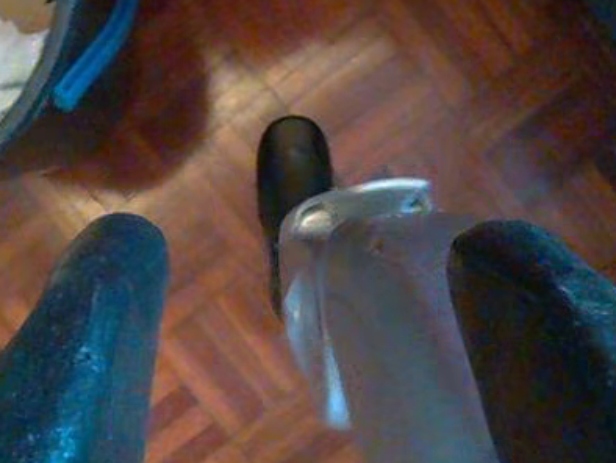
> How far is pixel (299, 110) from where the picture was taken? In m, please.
Maybe 0.604 m.
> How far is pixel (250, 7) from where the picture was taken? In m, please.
Maybe 0.589 m.
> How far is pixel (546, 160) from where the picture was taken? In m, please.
Maybe 0.624 m.
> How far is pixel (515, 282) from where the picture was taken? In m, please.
Maybe 0.085 m.
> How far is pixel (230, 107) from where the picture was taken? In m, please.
Maybe 0.600 m.
